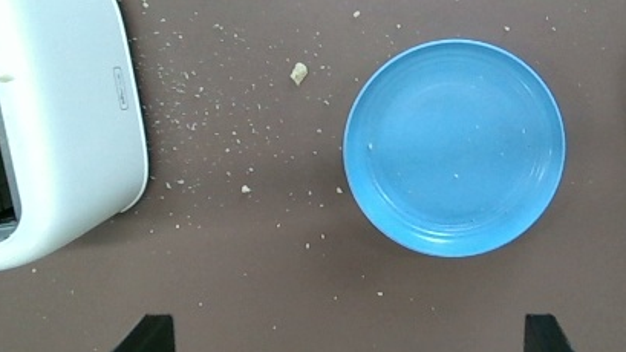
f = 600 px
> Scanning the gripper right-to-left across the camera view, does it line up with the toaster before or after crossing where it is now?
after
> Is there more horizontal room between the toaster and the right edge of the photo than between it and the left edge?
yes
